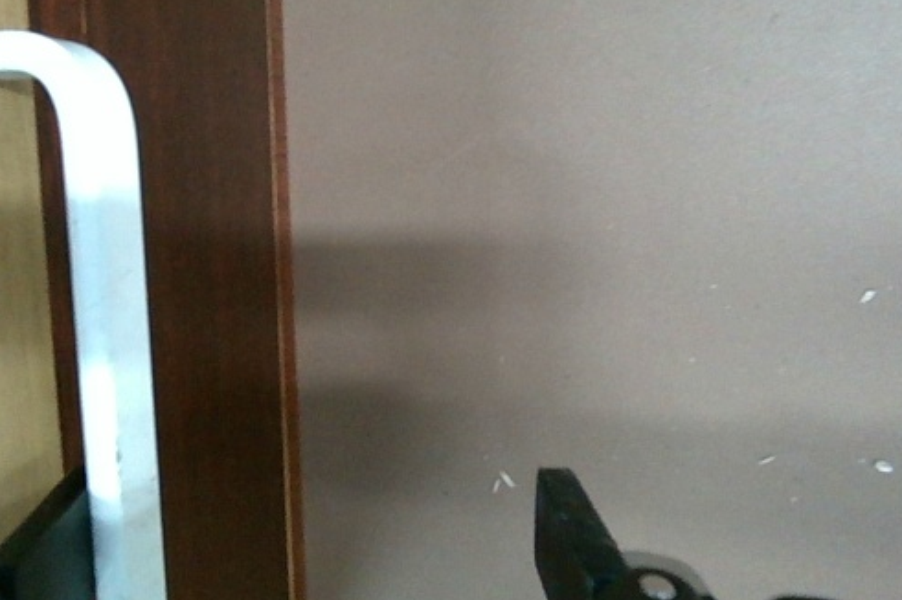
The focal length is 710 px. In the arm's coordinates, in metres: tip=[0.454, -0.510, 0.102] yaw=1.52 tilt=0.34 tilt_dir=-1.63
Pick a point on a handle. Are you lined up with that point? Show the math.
Handle: at (85, 88)
Spot straight below the gripper: (443, 379)
Offset right in the picture: about -0.024 m
Offset up in the picture: about 0.093 m
Picture right, in the arm's axes = (cos(yaw), sin(yaw)) = (cos(1.52), sin(1.52)) = (0.051, 0.999)
Picture up, in the arm's axes = (-sin(yaw), cos(yaw)) = (-0.999, 0.051)
Move = offset right * picture right + offset up * picture up = -0.024 * (0.051, 0.999) + 0.093 * (-0.999, 0.051) = (-0.094, -0.019) m
New position = tip + move = (0.454, -0.510) + (-0.094, -0.019) = (0.360, -0.529) m
Length of the move = sqrt((-0.094)^2 + (-0.019)^2) = 0.096 m
Lined up (within 0.02 m)? 0.096 >= 0.02, so no
